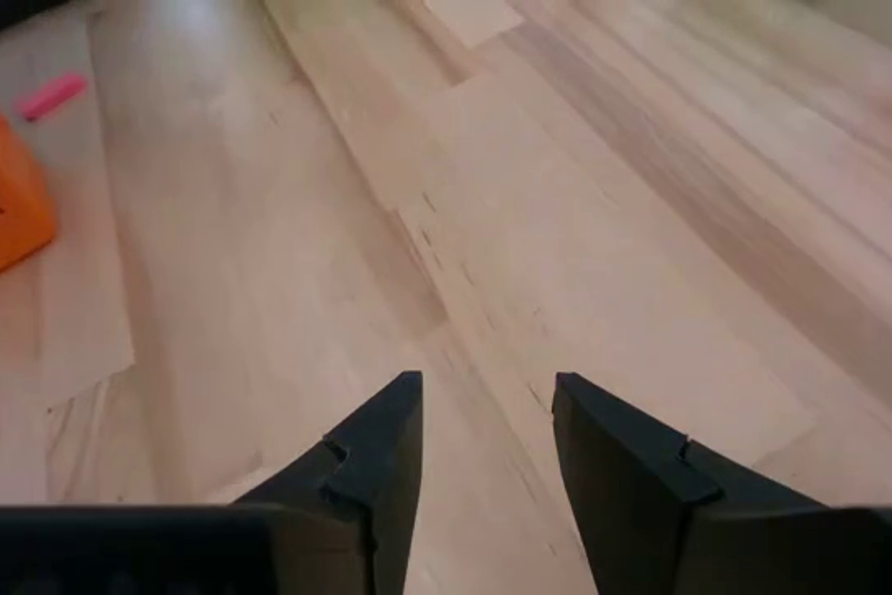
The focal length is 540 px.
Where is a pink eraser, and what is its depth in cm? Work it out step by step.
Position in the image: (68, 85)
Edges: (21, 114), (81, 78)
Span in the image = √((81 - 21)² + (114 - 78)²) = 70 px
Physical span ≈ 4.7 cm
Depth = focal length × physical span / span in the image = 540 × 4.7 / 70 = 36.3 cm
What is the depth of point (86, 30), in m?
0.435
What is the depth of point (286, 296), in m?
0.255
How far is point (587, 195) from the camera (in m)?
0.252
